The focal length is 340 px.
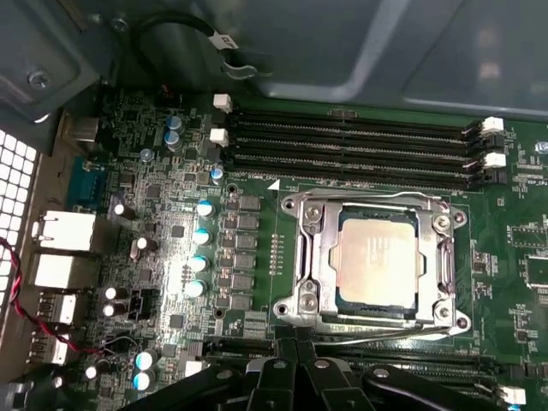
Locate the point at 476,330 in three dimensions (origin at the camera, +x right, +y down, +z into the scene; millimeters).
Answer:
(106, 63, 175)

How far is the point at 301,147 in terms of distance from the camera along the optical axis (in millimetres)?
190

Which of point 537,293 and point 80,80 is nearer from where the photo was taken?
point 80,80

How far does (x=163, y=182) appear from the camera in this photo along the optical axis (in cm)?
18.7

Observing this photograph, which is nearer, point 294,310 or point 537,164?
point 294,310

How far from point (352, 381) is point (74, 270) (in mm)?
127

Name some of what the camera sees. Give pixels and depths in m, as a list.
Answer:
- thin silver lever (368, 322): 0.170 m
- cpu cover (374, 206): 0.181 m

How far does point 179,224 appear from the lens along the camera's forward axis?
0.18 m

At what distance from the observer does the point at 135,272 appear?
6.97 inches

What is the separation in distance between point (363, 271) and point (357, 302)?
1.6 cm

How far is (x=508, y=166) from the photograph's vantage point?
19.4cm

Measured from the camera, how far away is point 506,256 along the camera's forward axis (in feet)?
0.60

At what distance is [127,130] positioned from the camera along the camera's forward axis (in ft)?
0.63

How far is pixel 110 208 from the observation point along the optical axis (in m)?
0.18

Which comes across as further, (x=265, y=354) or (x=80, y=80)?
(x=265, y=354)

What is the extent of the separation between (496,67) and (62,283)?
224mm

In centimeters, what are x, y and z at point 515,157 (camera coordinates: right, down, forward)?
(14.1, -3.0, 19.5)

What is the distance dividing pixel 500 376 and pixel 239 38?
201mm
